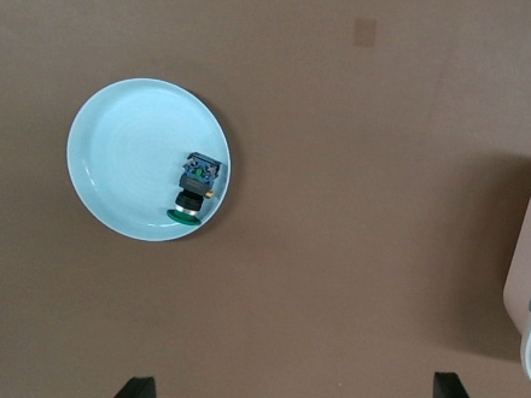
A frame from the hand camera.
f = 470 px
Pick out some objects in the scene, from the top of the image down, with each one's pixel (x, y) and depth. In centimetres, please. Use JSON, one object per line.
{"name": "light blue plate", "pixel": [128, 145], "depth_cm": 53.6}
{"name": "small toy figure", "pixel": [200, 171], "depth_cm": 51.7}

